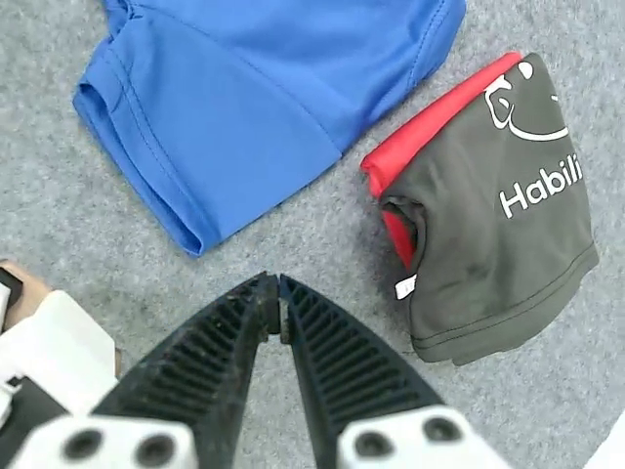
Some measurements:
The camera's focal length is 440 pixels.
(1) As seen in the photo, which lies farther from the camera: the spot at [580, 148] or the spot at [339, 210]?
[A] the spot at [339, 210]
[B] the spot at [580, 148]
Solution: B
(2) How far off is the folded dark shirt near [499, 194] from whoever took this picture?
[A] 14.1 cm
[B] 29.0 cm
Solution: B
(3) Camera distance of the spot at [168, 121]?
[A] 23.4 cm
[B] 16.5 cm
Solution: A
